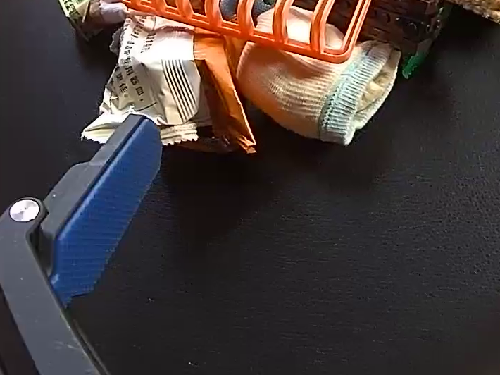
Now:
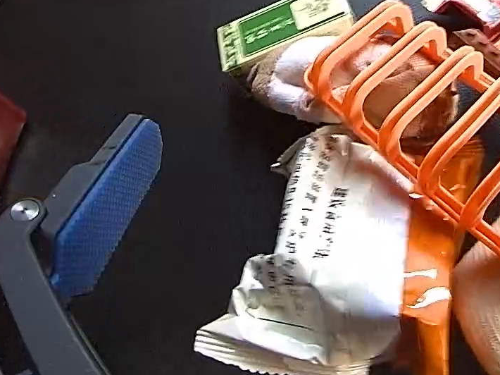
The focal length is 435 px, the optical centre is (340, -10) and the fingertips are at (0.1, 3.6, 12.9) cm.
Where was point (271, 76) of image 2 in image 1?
[99, 1]
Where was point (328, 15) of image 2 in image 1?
out of view
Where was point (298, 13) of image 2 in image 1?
out of view
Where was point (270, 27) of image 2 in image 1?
out of view
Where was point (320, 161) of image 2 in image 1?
[133, 30]
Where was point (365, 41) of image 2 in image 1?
out of view
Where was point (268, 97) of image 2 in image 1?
[102, 15]
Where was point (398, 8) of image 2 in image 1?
out of view
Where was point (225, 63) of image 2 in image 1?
[66, 12]
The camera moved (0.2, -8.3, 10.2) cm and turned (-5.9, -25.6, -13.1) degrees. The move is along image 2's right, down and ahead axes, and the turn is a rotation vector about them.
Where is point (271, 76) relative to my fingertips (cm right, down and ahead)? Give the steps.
Match in image 1: (99, 1)
Lens distortion: noticeable, but triangulation still works here
Without the rotation = (99, 1) rotated by (5.9, 25.6, 13.1) degrees = (320, -71)
Shift in y = -71 − 76 = -147 px
Pixels from centre = -71 − (-10) = -61 px
Depth = (focal length × move down − pixels from centre × move ahead) / shift = (435 × (-8.3) − (-61) × 10.2) / (-147) = (-3610.5 − (-622.2)) / (-147) = -2988.3 / (-147) = 20.3 cm
Right of the camera = (x − centre x) × depth / focal length = (271 − 340) × 20.3 / 435 = -3.2 cm
Down from the camera = (y − centre y) × depth / focal length = (76 − (-10)) × 20.3 / 435 = 4.0 cm
From the fingertips = (right, down, depth) − fingertips = (-3.2, 4.0, 20.3) − (0.1, 3.6, 12.9) = (-3.3, 0.4, 7.4) cm
Would the fingertips close on that exact spot? no
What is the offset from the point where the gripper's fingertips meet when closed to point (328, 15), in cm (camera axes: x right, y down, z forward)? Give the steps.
Match in image 1: out of view, so can't triangulate
Estimated depth ≈ 22.2 cm
Right of the camera = (x − centre x) × depth / focal length = (328 − 340) × 22.2 / 435 = -0.6 cm
Down from the camera = (y − centre y) × depth / focal length = (15 − (-10)) × 22.2 / 435 = 1.3 cm
From the fingertips = (right, down, depth) − fingertips = (-0.6, 1.3, 22.2) − (0.1, 3.6, 12.9) = (-0.7, -2.3, 9.3) cm
Would the fingertips close on that exact spot? no
